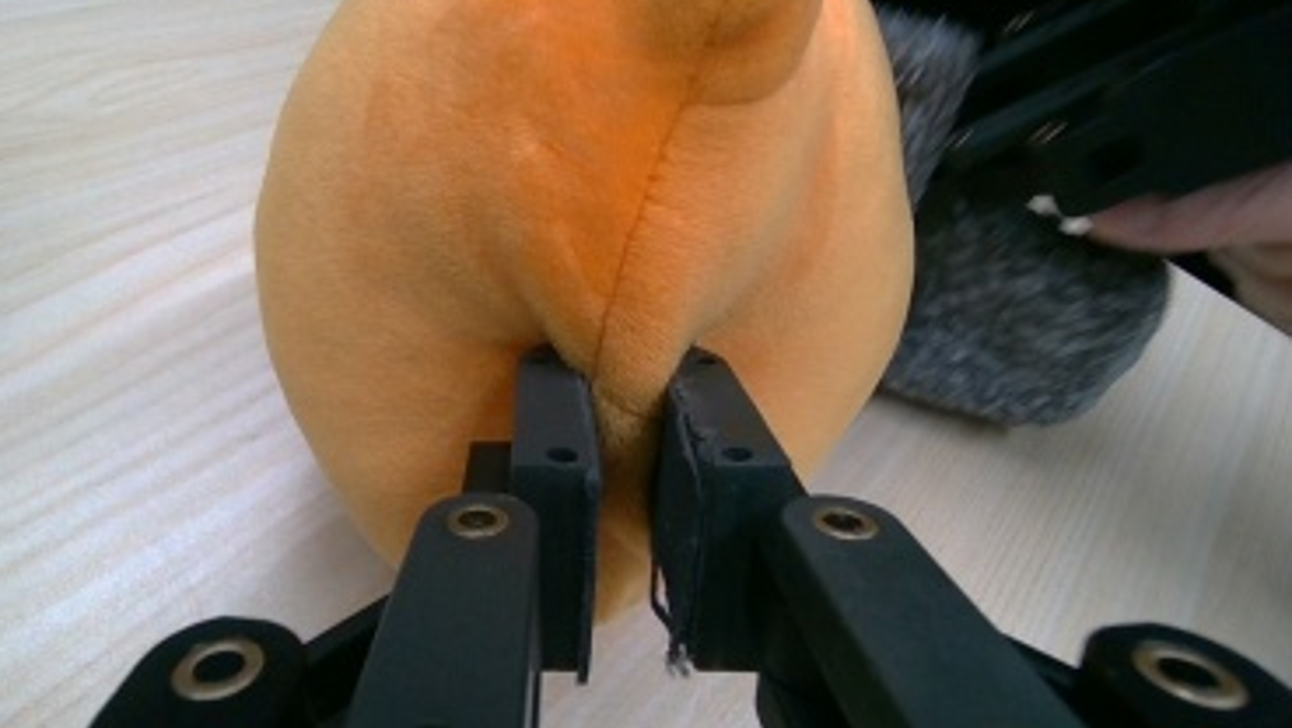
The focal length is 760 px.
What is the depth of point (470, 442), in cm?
9.6
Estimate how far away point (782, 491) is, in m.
0.076
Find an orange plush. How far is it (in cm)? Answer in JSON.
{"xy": [582, 169], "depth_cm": 8.3}
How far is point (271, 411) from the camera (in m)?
0.179
